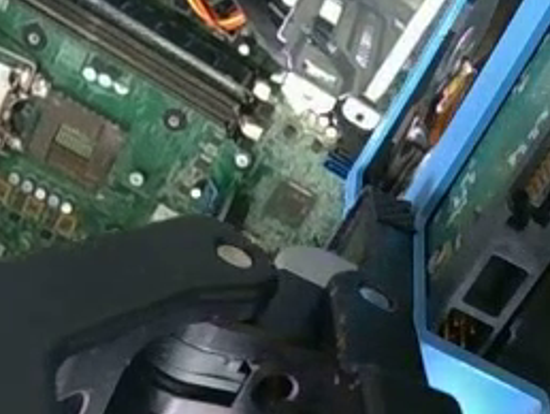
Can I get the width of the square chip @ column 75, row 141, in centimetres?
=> 4.1 cm
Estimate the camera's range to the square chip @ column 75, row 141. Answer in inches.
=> 17.0 in
